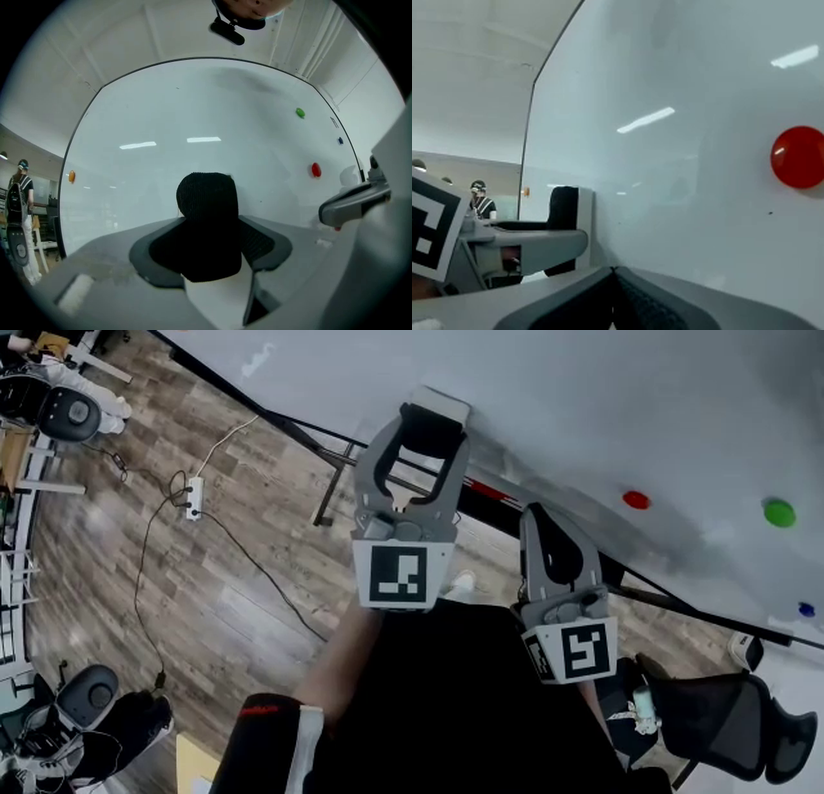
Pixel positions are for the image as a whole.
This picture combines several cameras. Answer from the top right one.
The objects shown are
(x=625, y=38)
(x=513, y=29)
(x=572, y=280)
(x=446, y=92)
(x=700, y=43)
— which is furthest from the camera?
(x=446, y=92)

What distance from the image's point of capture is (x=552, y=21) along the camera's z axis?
233.8 cm

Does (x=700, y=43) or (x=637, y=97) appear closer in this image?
(x=700, y=43)

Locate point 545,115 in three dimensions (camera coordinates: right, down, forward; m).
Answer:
(-0.179, -0.123, 0.460)

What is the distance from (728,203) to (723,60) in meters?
0.10

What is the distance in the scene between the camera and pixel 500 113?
11.423 ft

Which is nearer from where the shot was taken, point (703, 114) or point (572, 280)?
point (572, 280)

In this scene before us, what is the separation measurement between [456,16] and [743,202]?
12.066 ft

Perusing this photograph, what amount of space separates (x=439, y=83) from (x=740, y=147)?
4.71 metres

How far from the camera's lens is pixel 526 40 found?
2.59 meters

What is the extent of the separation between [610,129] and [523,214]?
1.442 ft

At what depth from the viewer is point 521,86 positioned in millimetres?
3477

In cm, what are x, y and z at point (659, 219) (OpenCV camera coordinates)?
(3.2, 4.2, 14.4)

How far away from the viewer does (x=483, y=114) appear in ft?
10.97

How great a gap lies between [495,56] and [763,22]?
12.557 feet

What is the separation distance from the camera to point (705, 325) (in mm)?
48

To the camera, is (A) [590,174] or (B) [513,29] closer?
(A) [590,174]

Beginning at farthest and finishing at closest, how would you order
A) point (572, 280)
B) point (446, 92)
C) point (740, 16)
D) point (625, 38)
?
point (446, 92)
point (625, 38)
point (740, 16)
point (572, 280)

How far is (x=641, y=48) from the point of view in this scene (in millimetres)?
193

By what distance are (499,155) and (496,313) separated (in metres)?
4.33

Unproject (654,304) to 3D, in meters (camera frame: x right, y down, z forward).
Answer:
(0.015, 0.056, 0.067)

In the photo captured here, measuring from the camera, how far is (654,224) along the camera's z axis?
0.15 meters

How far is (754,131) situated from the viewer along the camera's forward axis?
0.320 ft
